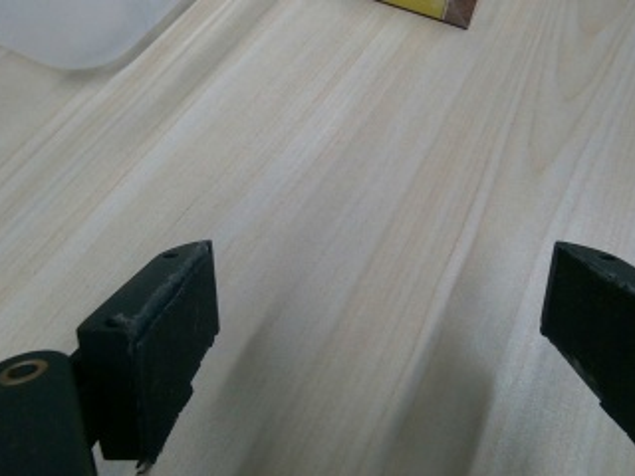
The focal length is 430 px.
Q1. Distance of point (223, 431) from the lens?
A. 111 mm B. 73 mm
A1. A. 111 mm

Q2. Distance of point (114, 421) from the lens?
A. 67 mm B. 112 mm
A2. A. 67 mm

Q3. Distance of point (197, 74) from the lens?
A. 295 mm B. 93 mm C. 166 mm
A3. C. 166 mm

